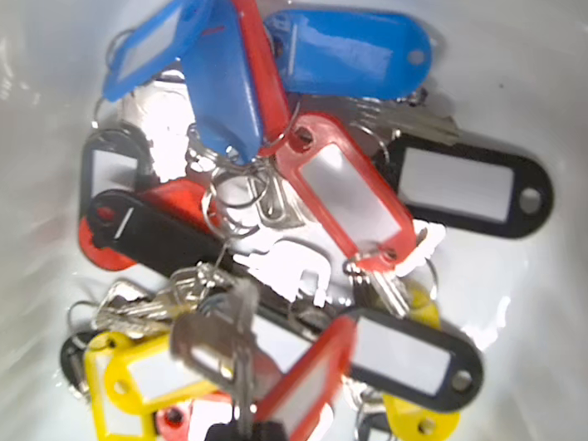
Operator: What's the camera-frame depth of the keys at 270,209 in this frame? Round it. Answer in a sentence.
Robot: Seen from the camera, the keys at 270,209 lies at a depth of 17cm.
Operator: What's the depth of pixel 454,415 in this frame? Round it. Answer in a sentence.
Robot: Seen from the camera, pixel 454,415 lies at a depth of 19cm.
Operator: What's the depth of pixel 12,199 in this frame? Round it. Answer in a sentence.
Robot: Seen from the camera, pixel 12,199 lies at a depth of 15cm.
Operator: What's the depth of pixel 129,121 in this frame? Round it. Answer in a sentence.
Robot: Seen from the camera, pixel 129,121 lies at a depth of 17cm.
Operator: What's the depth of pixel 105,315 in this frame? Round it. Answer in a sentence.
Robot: Seen from the camera, pixel 105,315 lies at a depth of 19cm.
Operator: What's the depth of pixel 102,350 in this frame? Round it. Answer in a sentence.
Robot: Seen from the camera, pixel 102,350 lies at a depth of 19cm.
